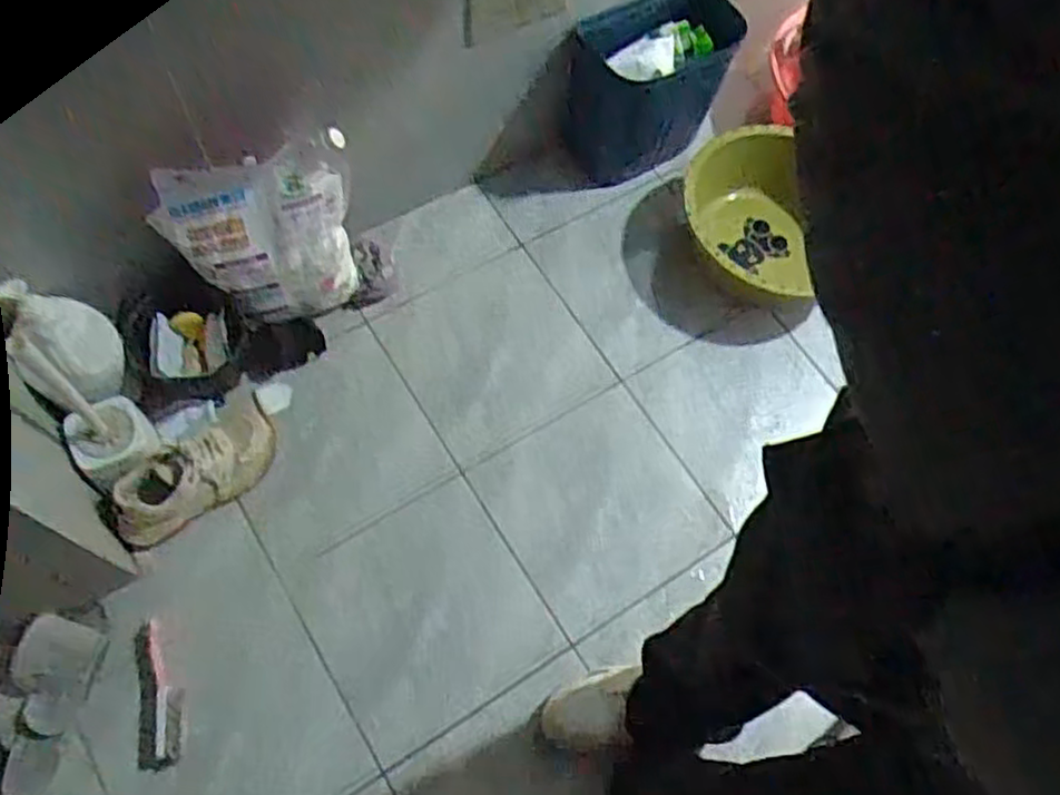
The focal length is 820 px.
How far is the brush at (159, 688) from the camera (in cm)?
106.9
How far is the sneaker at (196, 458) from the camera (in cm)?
115.2
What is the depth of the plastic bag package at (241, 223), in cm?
114.1
